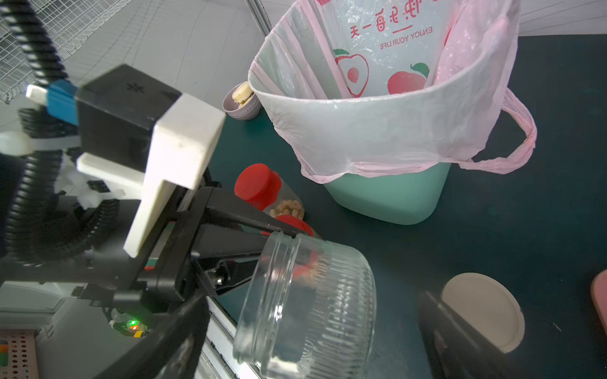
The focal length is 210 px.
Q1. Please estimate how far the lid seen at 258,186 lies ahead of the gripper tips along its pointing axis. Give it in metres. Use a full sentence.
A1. Looking down the gripper's axis, the fingertips are behind the lid seen at 258,186 by 0.228m.

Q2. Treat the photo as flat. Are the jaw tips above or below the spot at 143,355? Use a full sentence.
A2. The jaw tips appear above the spot at 143,355 in the photo.

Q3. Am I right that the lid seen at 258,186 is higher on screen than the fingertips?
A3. Yes.

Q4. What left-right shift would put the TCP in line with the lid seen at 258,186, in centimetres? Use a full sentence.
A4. The lateral offset of the lid seen at 258,186 from the gripper fingertips is 8.3cm left.

